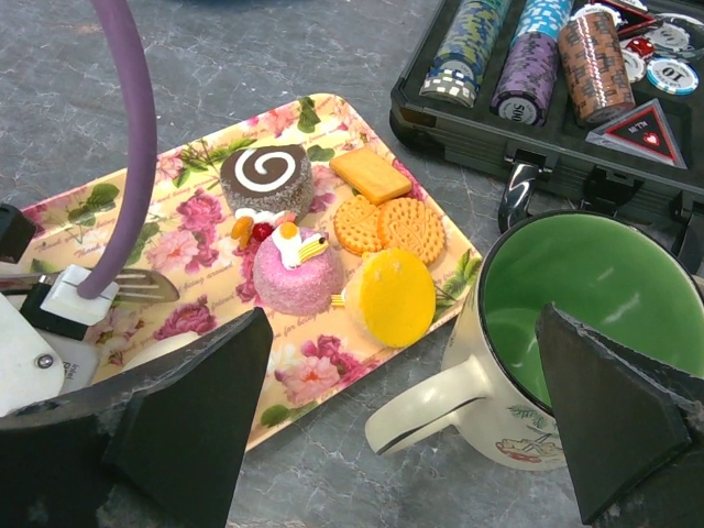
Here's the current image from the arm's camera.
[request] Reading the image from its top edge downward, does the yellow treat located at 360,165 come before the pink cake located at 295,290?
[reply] Yes.
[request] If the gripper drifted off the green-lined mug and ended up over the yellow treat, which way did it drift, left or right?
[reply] Left.
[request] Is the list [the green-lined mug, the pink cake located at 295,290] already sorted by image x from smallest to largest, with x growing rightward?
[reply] No.
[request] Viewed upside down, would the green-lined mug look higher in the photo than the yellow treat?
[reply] Yes.
